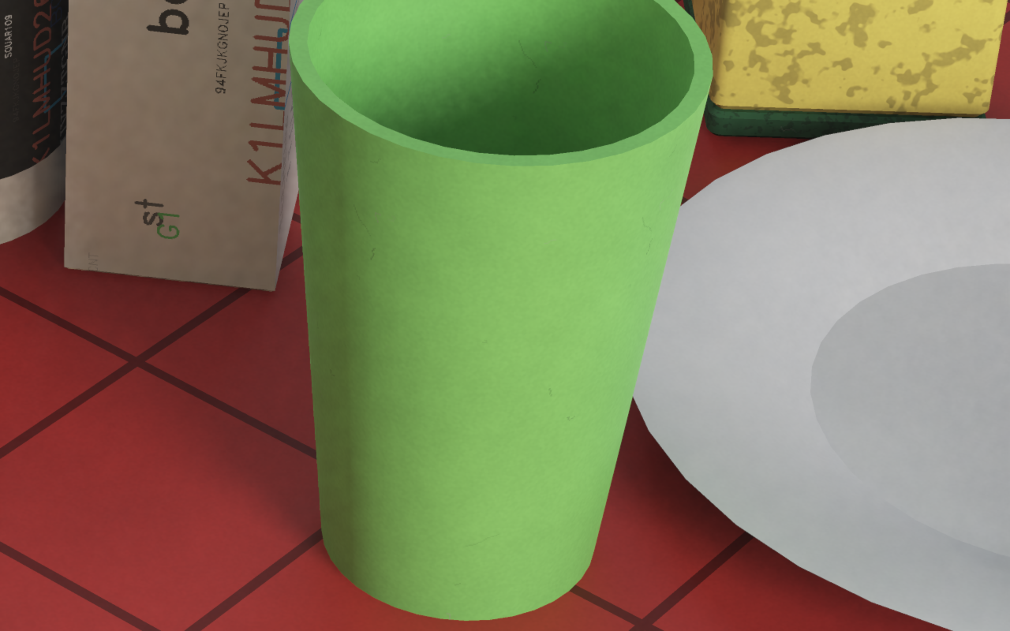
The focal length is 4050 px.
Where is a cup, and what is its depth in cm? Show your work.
Pixel: (482, 277)
Opposite edges: (307, 310), (653, 310)
Apparent size = 653 - 307 = 346 px
Physical size ≈ 5.8 cm
Depth = focal length * physical size / apparent size = 4050 * 5.8 / 346 = 67.9 cm
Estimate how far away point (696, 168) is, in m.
0.818
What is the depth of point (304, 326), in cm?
76.3
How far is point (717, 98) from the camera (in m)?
0.822
